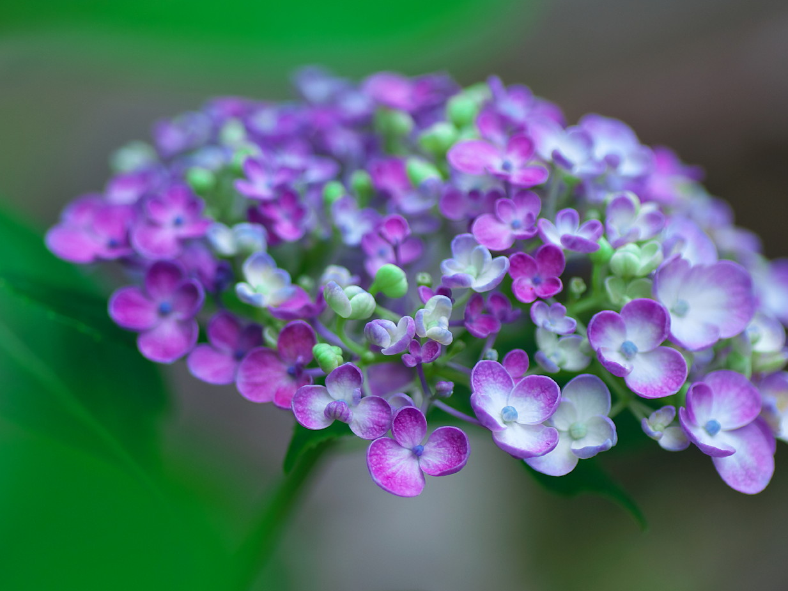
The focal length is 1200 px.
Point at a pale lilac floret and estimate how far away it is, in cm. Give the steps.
Pixel: (730, 429)
Edge pixels: (705, 376), (759, 490)
Span in the image = √((759 - 705)² + (490 - 376)²) = 126 px
Physical span ≈ 2.1 cm
Distance = focal length · physical span / span in the image = 1200 · 2.1 / 126 = 20.0 cm
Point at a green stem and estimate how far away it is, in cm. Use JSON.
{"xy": [275, 518], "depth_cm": 22.6}
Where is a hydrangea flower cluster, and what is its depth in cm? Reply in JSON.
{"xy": [455, 279], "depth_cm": 19.4}
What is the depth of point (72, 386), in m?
0.23
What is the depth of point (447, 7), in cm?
31.1
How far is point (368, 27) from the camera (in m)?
0.31
